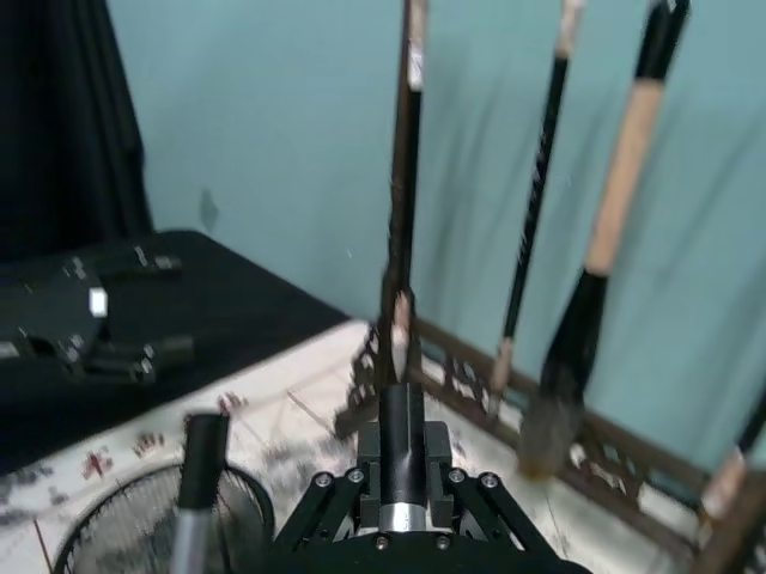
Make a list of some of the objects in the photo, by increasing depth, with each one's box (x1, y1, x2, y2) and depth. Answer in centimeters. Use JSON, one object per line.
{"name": "calligraphy brush", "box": [699, 386, 766, 530], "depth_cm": 21.3}
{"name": "round wire mesh strainer", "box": [53, 464, 274, 574], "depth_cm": 25.4}
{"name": "dark wooden brush rack", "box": [335, 319, 766, 574], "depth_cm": 26.6}
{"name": "calligraphy brush", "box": [376, 0, 427, 390], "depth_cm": 33.5}
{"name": "black cloth", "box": [0, 232, 347, 475], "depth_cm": 55.5}
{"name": "black cloth", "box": [0, 0, 152, 263], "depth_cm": 82.1}

